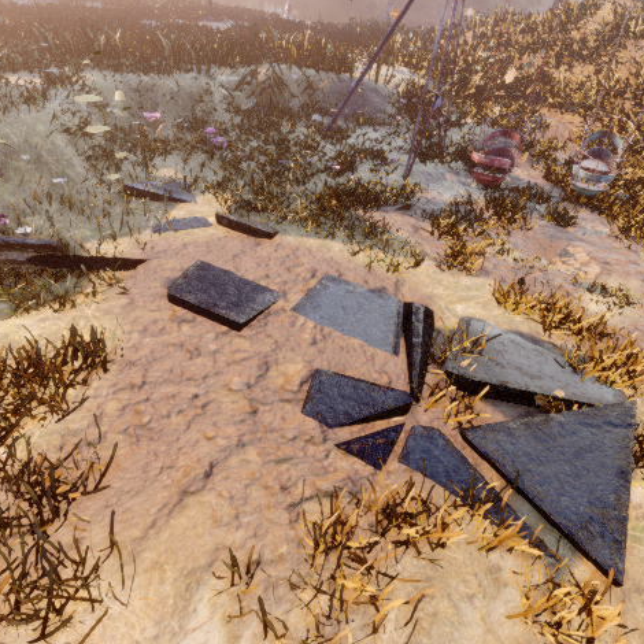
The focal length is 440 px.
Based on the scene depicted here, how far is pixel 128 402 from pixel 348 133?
11.7 meters

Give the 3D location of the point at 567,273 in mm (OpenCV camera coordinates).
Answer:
(4828, -956, 8148)

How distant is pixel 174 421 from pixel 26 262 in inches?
135

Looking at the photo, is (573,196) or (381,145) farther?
(381,145)

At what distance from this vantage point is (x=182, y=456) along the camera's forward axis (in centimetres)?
432

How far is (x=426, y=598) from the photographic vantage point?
126 inches

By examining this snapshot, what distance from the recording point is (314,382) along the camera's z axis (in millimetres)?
5137

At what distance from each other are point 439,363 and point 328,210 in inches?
179

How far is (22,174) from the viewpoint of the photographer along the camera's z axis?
882 cm

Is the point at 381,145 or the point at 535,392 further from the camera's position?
the point at 381,145

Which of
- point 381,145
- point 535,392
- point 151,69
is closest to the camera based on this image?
point 535,392

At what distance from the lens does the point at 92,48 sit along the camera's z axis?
14.4 metres

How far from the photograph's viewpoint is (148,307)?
6.35 meters

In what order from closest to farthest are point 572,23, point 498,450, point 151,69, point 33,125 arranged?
point 498,450 → point 33,125 → point 151,69 → point 572,23

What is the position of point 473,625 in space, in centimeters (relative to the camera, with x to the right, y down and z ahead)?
(112, 224, 312)

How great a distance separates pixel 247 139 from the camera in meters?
12.6

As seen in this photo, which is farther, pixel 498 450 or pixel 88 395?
pixel 88 395

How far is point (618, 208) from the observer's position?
10.3m

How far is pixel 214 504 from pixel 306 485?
0.80 m

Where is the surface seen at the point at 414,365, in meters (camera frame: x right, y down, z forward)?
(1.18, 0.54, 5.43)

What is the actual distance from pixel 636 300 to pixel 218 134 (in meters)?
11.5

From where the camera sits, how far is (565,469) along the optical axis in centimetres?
401

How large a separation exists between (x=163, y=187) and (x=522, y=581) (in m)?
9.17
